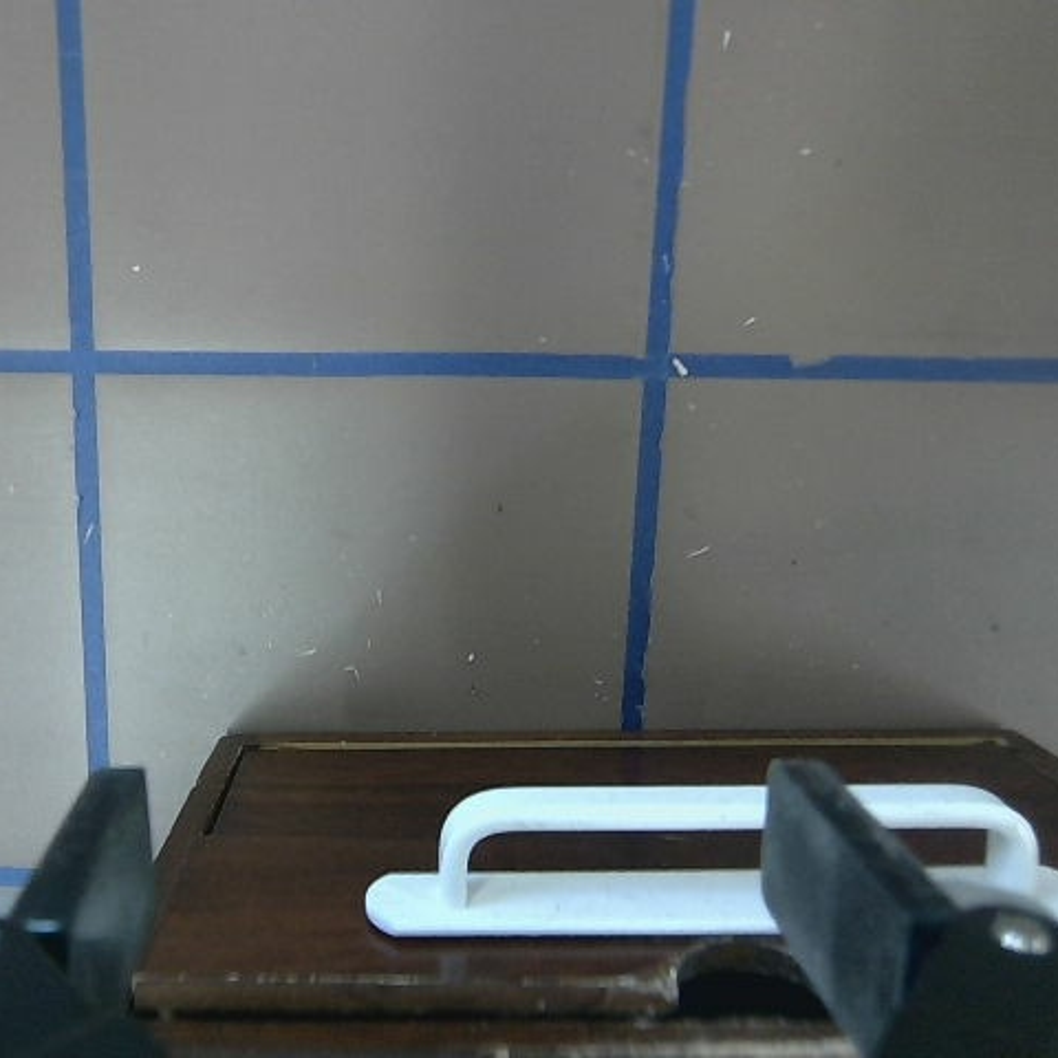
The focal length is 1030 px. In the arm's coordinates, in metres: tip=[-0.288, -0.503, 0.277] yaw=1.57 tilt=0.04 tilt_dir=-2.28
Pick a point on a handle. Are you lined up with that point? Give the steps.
Handle: pixel (721, 858)
Spot straight below the gripper: (444, 495)
Error right in the picture: about 0.088 m
Error up in the picture: about -0.101 m
Picture right, in the arm's axes = (cos(yaw), sin(yaw)) = (cos(1.57), sin(1.57)) = (0.001, 1.000)
Picture up, in the arm's axes = (-sin(yaw), cos(yaw)) = (-1.000, 0.001)
Move = error right * picture right + error up * picture up = 0.088 * (0.001, 1.000) + (-0.101) * (-1.000, 0.001) = (0.101, 0.088) m
Target = tip + move = (-0.288, -0.503) + (0.101, 0.088) = (-0.187, -0.415) m
Length of the move = sqrt(0.101^2 + 0.088^2) = 0.134 m
Lined up (within 0.02 m)? 0.134 >= 0.02, so no
